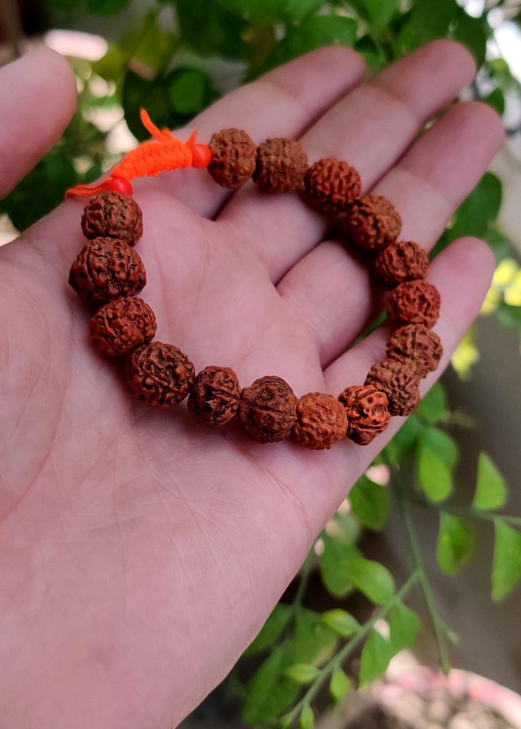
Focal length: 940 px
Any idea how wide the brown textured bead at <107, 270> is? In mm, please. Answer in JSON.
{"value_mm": 15}

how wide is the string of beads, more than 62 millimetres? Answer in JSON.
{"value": true}

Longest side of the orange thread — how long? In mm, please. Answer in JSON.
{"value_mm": 33}

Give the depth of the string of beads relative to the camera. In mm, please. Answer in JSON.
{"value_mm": 195}

